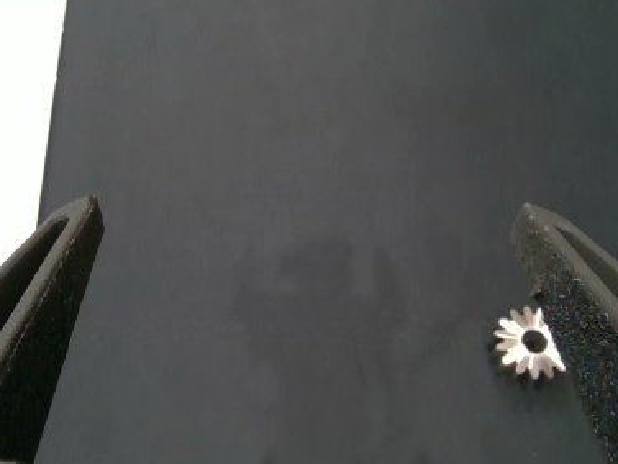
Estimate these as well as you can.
measured depth of the spot at pixel [231, 463]: 15.1 inches
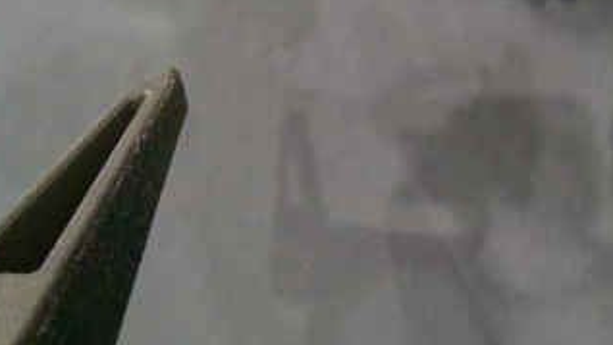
measured depth of the spot at pixel [421, 189]: 7.9 inches
